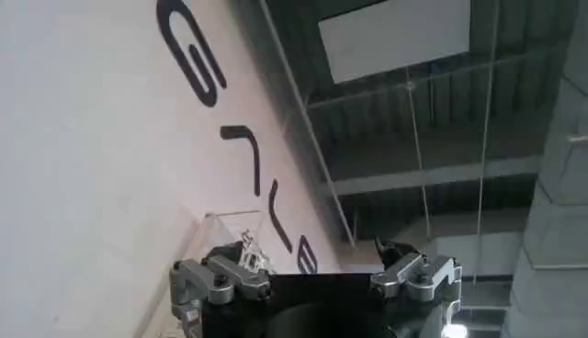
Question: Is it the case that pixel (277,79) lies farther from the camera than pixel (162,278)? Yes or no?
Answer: Yes.

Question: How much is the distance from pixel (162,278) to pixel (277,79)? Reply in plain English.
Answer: The distance is about 1.6 m.

